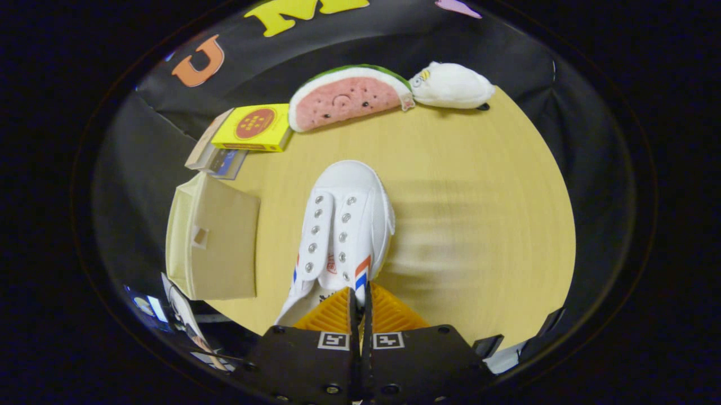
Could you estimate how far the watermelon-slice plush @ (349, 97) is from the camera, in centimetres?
The watermelon-slice plush @ (349, 97) sits about 30.7 centimetres away.

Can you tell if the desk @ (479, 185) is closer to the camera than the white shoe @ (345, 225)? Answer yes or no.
no

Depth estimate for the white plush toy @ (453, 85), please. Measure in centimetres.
Roughly 24.4 centimetres from the viewpoint.

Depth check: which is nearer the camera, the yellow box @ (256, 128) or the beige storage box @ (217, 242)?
That's the beige storage box.

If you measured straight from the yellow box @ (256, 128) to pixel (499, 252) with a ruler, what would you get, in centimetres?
approx 63.5 centimetres

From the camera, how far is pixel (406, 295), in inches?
About 9.1 inches.

